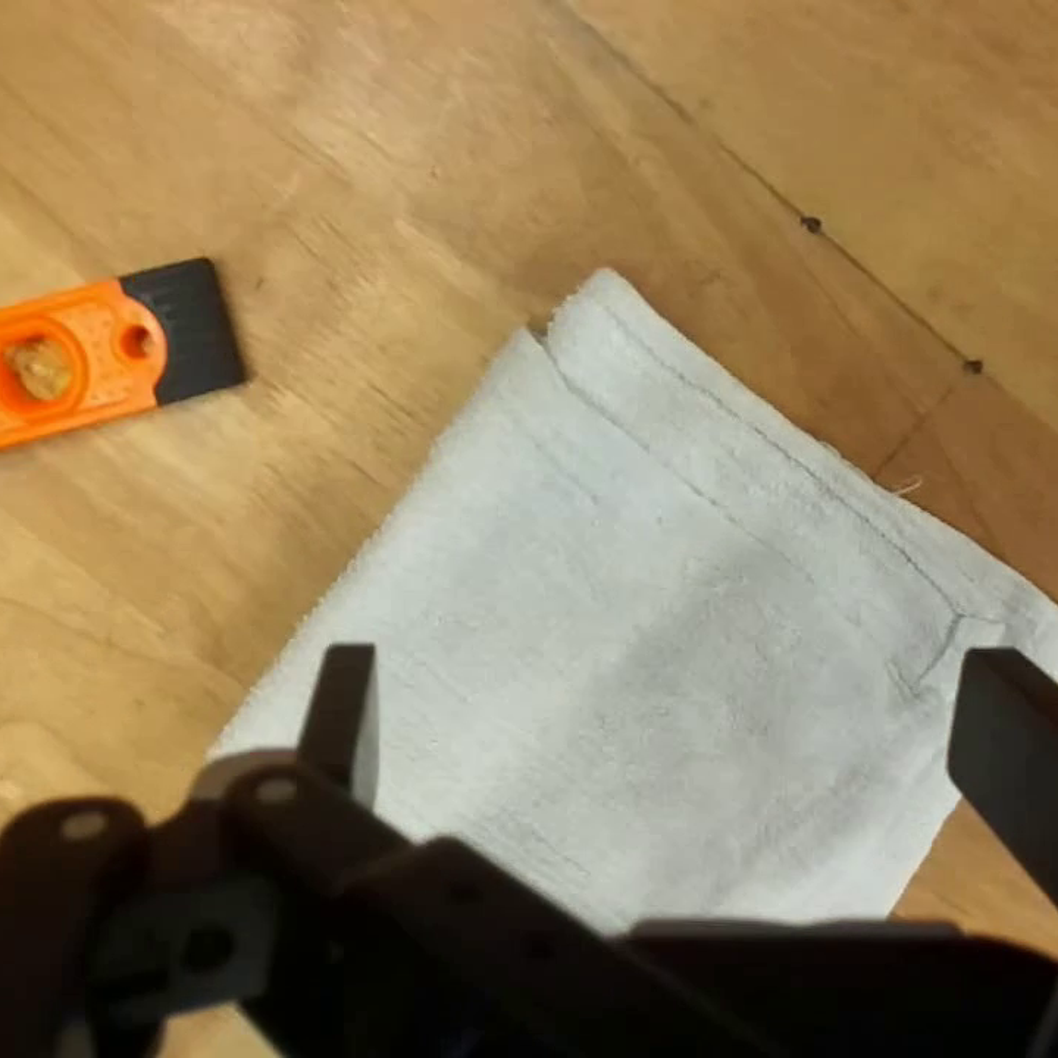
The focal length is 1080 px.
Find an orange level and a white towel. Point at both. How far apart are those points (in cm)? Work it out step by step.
Orange level: at (91, 354), depth ≈ 32.1 cm
White towel: at (673, 619), depth ≈ 35.1 cm
Difference in the image plane ≈ 19.6 cm
Depth difference = 35.1 - 32.1 = 3.0 cm
Straight-line distance = √(difference in the image plane² + depth difference²) = √(19.6² + 3.0²) = 19.8 cm
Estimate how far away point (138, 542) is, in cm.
34.9
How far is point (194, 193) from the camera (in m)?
0.328
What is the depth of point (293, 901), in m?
0.103
